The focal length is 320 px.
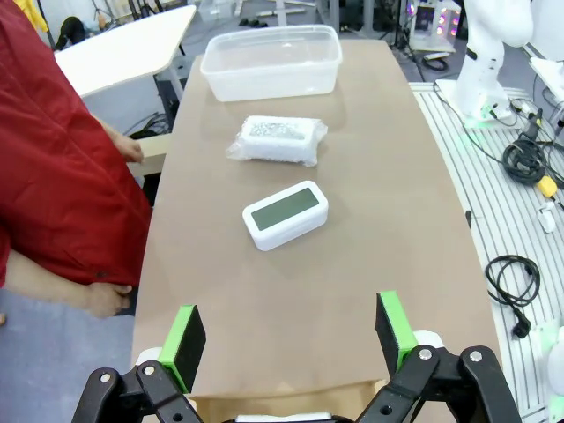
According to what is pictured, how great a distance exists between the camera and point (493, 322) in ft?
1.406

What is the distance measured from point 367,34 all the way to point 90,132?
2539mm

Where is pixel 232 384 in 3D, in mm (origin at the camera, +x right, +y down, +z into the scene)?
(-77, 248, 424)

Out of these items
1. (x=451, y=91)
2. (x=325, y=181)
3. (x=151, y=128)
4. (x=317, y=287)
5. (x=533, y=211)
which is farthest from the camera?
(x=151, y=128)

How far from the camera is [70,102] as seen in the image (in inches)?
19.75

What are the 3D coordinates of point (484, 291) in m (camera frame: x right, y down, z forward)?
(0.337, 0.126, 0.458)

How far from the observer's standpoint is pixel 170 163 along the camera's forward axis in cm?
66.3

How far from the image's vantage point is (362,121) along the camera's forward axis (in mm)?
679

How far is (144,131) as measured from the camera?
80.86 inches

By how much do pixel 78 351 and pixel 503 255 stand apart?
73.16 inches

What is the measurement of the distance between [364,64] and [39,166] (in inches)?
31.84

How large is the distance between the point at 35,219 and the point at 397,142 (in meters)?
0.721

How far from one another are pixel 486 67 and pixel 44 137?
105.1 cm

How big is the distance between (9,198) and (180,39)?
2.889 ft

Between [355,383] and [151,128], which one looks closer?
[355,383]

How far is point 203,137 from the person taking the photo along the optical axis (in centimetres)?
69.4

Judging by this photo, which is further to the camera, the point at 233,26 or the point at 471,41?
the point at 233,26

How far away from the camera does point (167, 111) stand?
1772 mm

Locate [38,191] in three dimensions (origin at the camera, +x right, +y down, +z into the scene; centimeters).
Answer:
(-42.1, -4.3, 43.2)

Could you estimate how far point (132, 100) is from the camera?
2.355 metres

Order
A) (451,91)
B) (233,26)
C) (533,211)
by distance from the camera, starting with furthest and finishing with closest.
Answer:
(233,26)
(451,91)
(533,211)

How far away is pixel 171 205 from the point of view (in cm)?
60.2

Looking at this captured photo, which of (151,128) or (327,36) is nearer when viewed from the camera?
(327,36)
